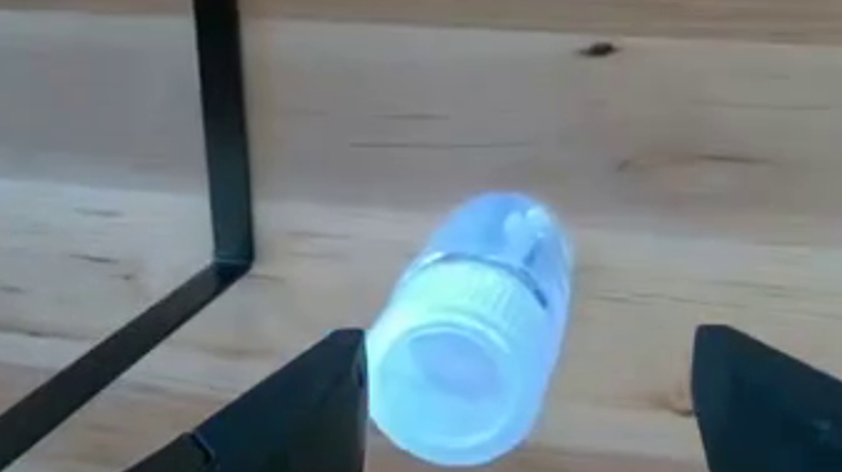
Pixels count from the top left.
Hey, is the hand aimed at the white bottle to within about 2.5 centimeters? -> Yes.
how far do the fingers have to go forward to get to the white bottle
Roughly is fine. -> ~2 centimeters.
